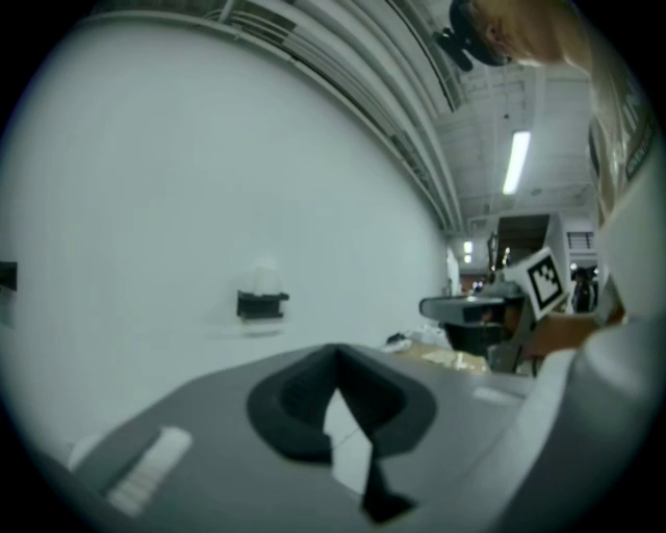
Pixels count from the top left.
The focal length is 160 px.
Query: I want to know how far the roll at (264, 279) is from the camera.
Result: 511 mm
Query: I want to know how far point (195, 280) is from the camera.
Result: 411 mm
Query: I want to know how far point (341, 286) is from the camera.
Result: 890 mm
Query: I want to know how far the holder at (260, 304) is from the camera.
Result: 563 mm
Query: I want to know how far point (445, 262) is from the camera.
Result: 3705 mm
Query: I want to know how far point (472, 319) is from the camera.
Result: 124 mm
